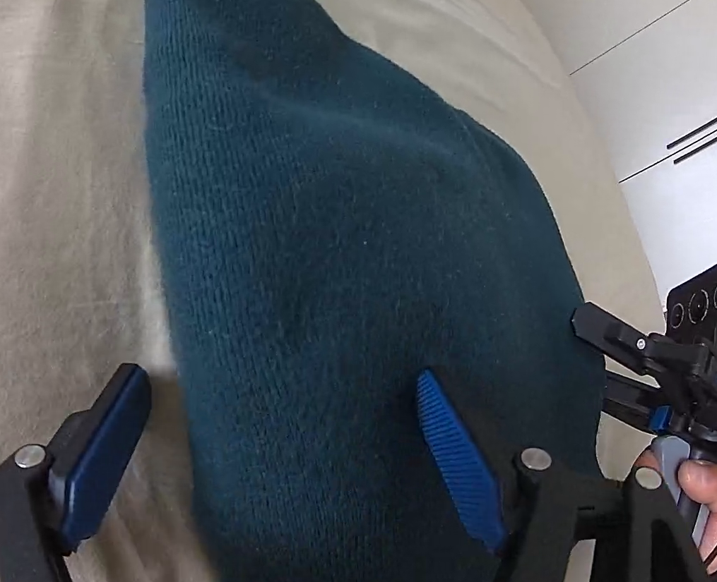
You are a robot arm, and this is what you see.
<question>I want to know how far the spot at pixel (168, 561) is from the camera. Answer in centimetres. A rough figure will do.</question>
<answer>9 cm</answer>
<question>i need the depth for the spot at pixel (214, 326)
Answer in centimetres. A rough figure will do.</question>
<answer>11 cm</answer>
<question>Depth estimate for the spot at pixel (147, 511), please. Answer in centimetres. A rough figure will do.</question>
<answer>10 cm</answer>
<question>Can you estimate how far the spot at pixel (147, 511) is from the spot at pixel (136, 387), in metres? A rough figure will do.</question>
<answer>0.04 m</answer>
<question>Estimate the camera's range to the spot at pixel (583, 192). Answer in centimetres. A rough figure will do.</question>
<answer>55 cm</answer>
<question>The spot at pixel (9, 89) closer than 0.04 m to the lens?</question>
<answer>No</answer>
